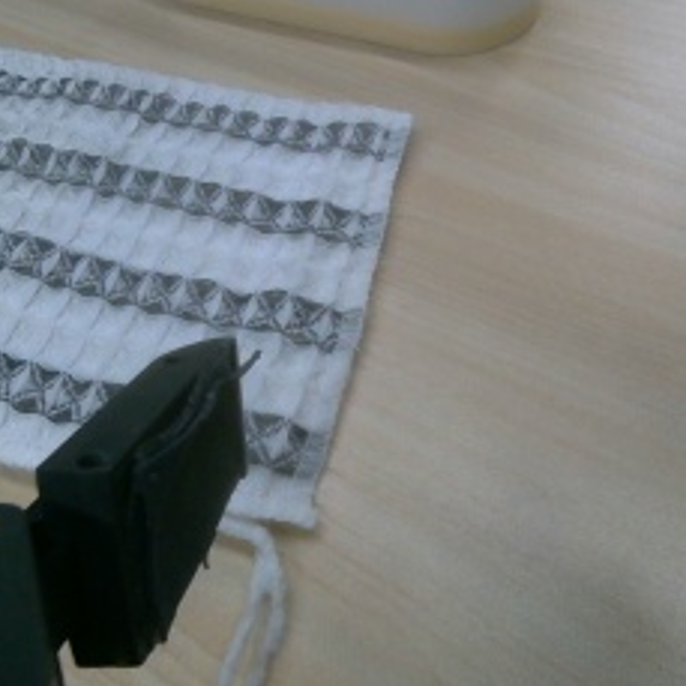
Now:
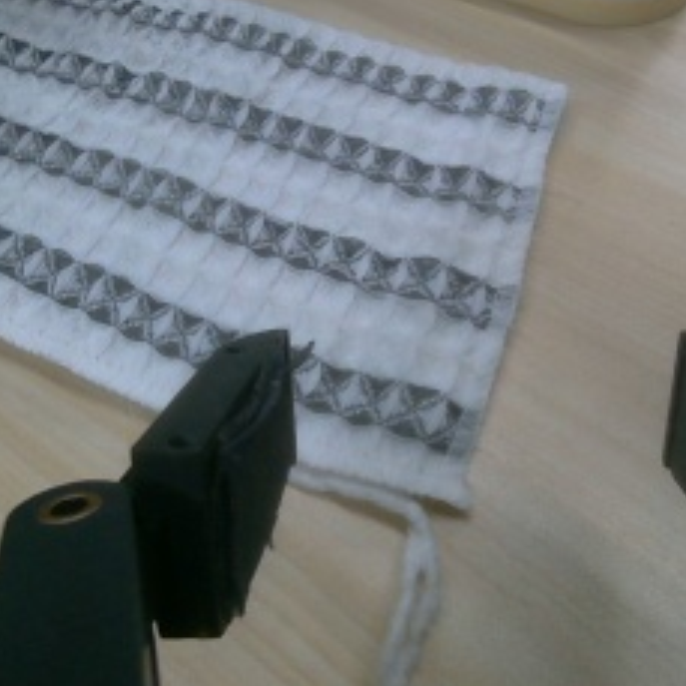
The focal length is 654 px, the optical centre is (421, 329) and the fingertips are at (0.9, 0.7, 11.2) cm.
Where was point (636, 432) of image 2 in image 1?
[495, 442]
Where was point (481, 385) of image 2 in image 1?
[328, 407]
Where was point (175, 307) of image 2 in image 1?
[32, 363]
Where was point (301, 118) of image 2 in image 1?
[158, 169]
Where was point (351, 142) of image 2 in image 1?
[206, 187]
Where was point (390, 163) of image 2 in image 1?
[243, 204]
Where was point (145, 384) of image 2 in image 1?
[1, 442]
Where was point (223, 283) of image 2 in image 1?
[79, 335]
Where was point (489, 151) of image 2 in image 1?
[338, 183]
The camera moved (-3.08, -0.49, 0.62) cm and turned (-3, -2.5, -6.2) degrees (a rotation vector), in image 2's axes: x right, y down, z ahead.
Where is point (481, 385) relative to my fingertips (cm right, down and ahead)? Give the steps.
In image 1: (328, 407)
Lens distortion: small
Without the rotation = (328, 407) rotated by (3, 2.5, 6.2) degrees = (351, 363)
Disparity in x = 351 - 481 = -130 px
Pixels from centre = 351 - 421 = -70 px
Depth = (focal length · move right - pixels from centre · move ahead) / disparity = (654 · (-3.08) - (-70) · 0.62) / (-130) = (-2014.32 - (-43.4)) / (-130) = -1970.92 / (-130) = 15.2 cm
Right of the camera = (x - centre x) · depth / focal length = (481 - 421) · 15.2 / 654 = 1.4 cm
Down from the camera = (y - centre y) · depth / focal length = (385 - 329) · 15.2 / 654 = 1.3 cm
From the fingertips = (right, down, depth) - fingertips = (1.4, 1.3, 15.2) - (0.9, 0.7, 11.2) = (0.5, 0.6, 4.0) cm
Between the fingers? no
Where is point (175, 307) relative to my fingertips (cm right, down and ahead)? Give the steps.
In image 1: (32, 363)
Lens distortion: small
Without the rotation = (32, 363) rotated by (3, 2.5, 6.2) degrees = (70, 289)
Disparity in x = 70 - 175 = -105 px
Pixels from centre = 70 - 421 = -351 px
Depth = (focal length · move right - pixels from centre · move ahead) / disparity = (654 · (-3.08) - (-351) · 0.62) / (-105) = (-2014.32 - (-217.62)) / (-105) = -1796.7 / (-105) = 17.1 cm
Right of the camera = (x - centre x) · depth / focal length = (175 - 421) · 17.1 / 654 = -6.4 cm
Down from the camera = (y - centre y) · depth / focal length = (307 - 329) · 17.1 / 654 = -0.6 cm
From the fingertips = (right, down, depth) - fingertips = (-6.4, -0.6, 17.1) - (0.9, 0.7, 11.2) = (-7.3, -1.3, 5.9) cm
Between the fingers? no
